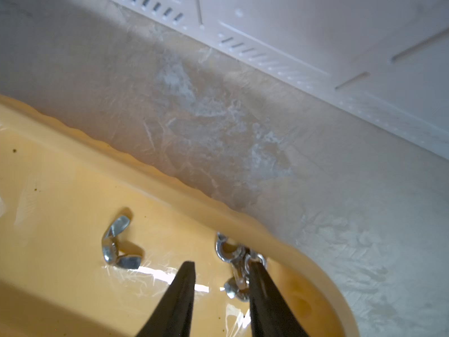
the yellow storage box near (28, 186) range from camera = 122 millimeters
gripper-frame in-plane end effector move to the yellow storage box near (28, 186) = 126 millimeters left and 22 millimeters up
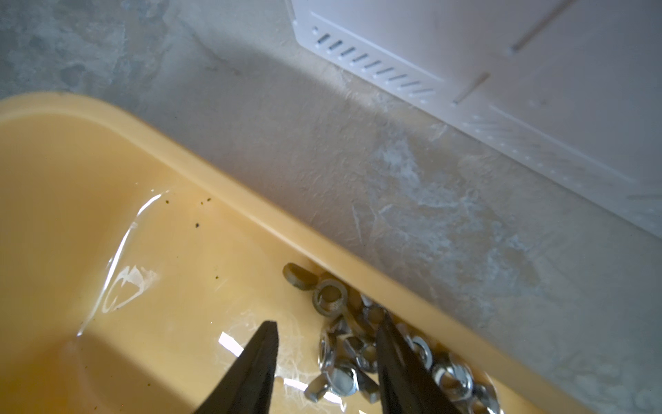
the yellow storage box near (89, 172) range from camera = 97 millimeters
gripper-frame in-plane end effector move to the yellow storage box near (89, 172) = 100 millimeters left and 56 millimeters up
